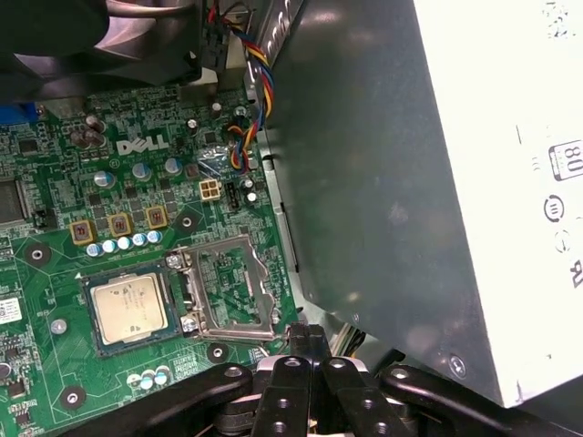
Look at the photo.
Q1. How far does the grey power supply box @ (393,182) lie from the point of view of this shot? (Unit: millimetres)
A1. Around 104 mm

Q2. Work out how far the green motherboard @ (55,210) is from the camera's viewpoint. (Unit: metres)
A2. Around 0.19 m

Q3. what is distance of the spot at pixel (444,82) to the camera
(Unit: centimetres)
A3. Around 8 cm

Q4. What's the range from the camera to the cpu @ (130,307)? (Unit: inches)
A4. Around 7 in

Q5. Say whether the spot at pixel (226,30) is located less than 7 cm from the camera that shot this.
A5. No

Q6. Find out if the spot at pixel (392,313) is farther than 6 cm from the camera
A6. Yes

